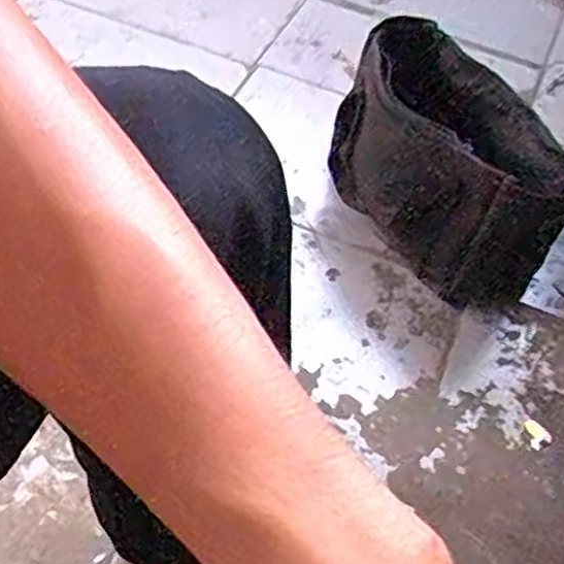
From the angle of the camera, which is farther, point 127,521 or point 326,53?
point 326,53

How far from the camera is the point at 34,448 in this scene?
688 mm

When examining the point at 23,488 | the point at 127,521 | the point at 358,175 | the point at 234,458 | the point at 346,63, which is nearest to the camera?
the point at 234,458

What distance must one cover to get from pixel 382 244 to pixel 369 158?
0.109m

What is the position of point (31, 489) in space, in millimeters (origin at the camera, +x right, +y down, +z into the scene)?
(-233, 193, 664)

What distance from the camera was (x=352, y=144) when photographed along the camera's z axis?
0.918m

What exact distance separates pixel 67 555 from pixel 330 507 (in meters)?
0.537

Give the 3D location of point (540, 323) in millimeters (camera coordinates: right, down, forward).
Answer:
(306, 50, 886)

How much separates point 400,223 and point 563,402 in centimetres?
28.9

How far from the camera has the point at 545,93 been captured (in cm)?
117.2

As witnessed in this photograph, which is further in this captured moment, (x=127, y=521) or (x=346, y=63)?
(x=346, y=63)

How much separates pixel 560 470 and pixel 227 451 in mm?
668

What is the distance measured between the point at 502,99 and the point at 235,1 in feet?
2.058

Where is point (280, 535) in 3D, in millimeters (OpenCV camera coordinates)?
(0, 56, 159)

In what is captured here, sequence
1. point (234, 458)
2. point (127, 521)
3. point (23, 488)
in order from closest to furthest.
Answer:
1. point (234, 458)
2. point (127, 521)
3. point (23, 488)

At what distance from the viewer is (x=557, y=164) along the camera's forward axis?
0.791 meters

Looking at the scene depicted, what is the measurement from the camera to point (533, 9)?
1.242 meters

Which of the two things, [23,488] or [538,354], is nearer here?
[23,488]

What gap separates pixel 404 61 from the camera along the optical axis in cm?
85.2

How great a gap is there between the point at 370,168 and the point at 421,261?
133 mm

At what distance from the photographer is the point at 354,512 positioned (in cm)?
16.9

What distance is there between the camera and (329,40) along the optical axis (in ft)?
3.843

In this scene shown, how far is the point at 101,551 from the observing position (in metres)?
0.627
